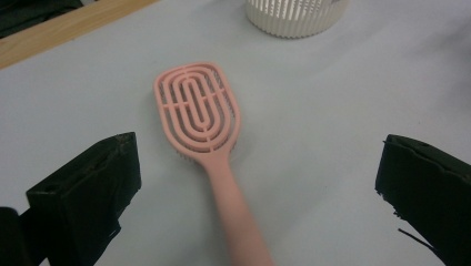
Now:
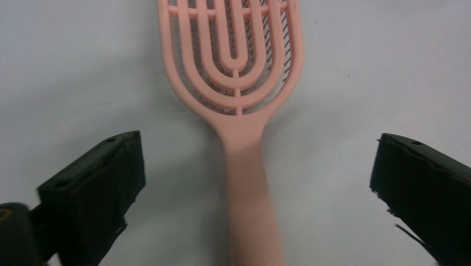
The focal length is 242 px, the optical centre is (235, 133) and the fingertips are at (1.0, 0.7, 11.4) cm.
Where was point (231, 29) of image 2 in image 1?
[198, 109]
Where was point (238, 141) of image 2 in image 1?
[214, 166]
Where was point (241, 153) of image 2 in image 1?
[217, 172]
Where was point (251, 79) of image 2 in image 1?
[214, 130]
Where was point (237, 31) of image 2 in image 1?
[201, 109]
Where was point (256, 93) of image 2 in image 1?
[218, 137]
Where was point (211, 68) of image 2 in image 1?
[190, 129]
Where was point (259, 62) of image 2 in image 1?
[217, 122]
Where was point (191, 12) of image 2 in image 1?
[175, 105]
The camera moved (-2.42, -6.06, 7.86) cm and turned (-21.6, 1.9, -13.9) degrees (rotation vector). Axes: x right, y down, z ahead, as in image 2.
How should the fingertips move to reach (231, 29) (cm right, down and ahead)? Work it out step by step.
Match in image 1: (198, 109)
Lens distortion: small
Without the rotation = (198, 109) rotated by (21.6, -1.9, 13.9) degrees = (204, -2)
Shift in y = -2 - 29 = -31 px
Pixels from centre = -2 - 133 = -135 px
Depth = (focal length * move down - pixels from centre * move ahead) / shift = (242 * (-6.06) - (-135) * 7.86) / (-31) = (-1466.52 - (-1061.1)) / (-31) = -405.42 / (-31) = 13.1 cm
Right of the camera = (x - centre x) * depth / focal length = (231 - 235) * 13.1 / 242 = -0.2 cm
Down from the camera = (y - centre y) * depth / focal length = (29 - 133) * 13.1 / 242 = -5.6 cm
From the fingertips = (right, down, depth) - fingertips = (-0.2, -5.6, 13.1) - (1.0, 0.7, 11.4) = (-1.2, -6.3, 1.7) cm
Between the fingers? no
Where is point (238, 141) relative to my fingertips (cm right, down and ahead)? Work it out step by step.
Match in image 1: (214, 166)
Lens distortion: small
Without the rotation = (214, 166) rotated by (21.6, -1.9, 13.9) degrees = (209, 67)
Shift in y = 67 - 141 = -74 px
Pixels from centre = 67 - 133 = -66 px
Depth = (focal length * move down - pixels from centre * move ahead) / shift = (242 * (-6.06) - (-66) * 7.86) / (-74) = (-1466.52 - (-518.76)) / (-74) = -947.76 / (-74) = 12.8 cm
Right of the camera = (x - centre x) * depth / focal length = (238 - 235) * 12.8 / 242 = 0.2 cm
Down from the camera = (y - centre y) * depth / focal length = (141 - 133) * 12.8 / 242 = 0.4 cm
From the fingertips = (right, down, depth) - fingertips = (0.2, 0.4, 12.8) - (1.0, 0.7, 11.4) = (-0.8, -0.3, 1.4) cm
Between the fingers? no
